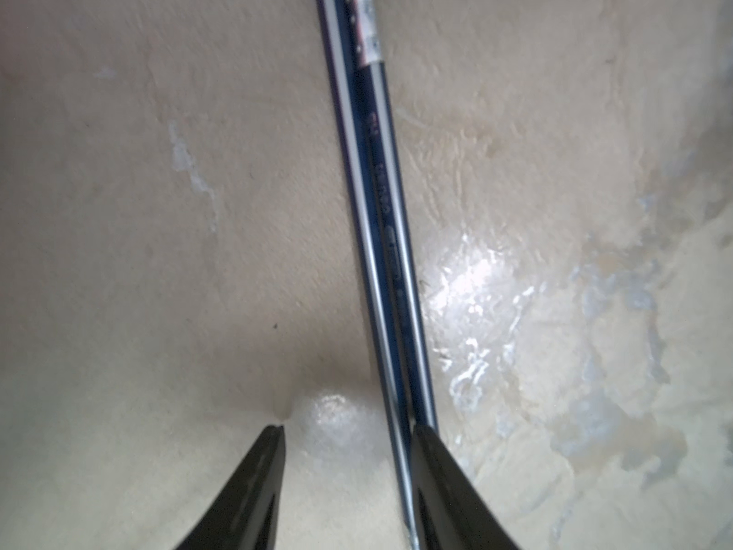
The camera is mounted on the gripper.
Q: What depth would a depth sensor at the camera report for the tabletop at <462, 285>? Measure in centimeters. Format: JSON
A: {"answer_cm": 9.2}
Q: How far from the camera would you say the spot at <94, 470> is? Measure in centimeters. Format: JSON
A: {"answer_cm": 10.4}
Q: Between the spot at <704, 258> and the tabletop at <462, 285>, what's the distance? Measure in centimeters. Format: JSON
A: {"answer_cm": 7.0}
